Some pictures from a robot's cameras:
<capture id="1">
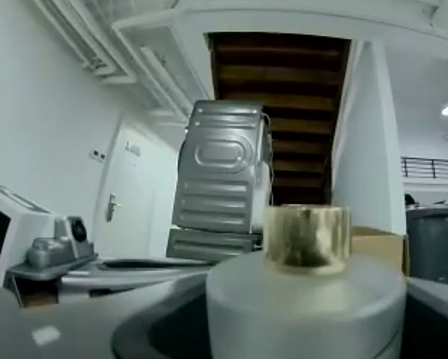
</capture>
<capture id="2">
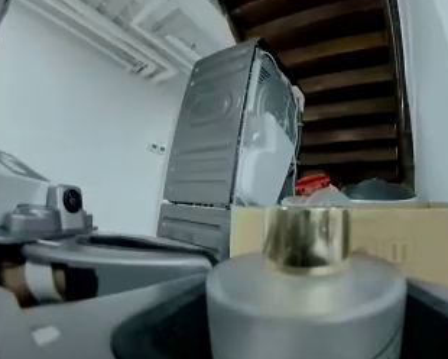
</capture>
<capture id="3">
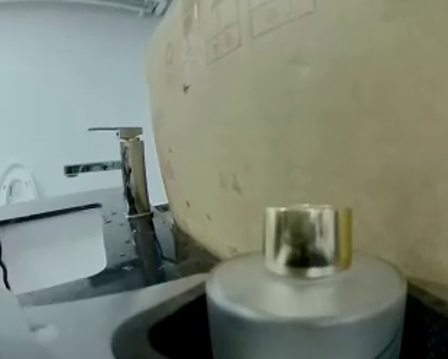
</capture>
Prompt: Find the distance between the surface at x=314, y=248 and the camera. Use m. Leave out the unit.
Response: 0.08

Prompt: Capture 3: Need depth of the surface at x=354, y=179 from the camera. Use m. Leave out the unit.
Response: 0.09

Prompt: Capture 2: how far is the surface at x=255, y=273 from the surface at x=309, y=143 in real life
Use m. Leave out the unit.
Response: 2.19

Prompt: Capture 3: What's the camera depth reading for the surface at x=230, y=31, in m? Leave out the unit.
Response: 0.14

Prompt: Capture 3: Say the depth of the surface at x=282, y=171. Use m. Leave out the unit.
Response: 0.14

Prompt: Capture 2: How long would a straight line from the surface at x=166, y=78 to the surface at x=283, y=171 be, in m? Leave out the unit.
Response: 2.10

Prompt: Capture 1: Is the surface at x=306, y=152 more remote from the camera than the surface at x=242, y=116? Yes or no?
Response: yes

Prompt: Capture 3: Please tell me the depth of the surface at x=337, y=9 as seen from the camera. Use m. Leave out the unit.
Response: 0.08

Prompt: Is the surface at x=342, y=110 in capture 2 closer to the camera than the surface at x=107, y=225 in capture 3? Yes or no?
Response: no

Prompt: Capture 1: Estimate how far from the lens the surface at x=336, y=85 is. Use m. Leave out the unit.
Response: 1.75

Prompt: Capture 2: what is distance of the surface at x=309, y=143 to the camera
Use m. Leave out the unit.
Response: 2.07

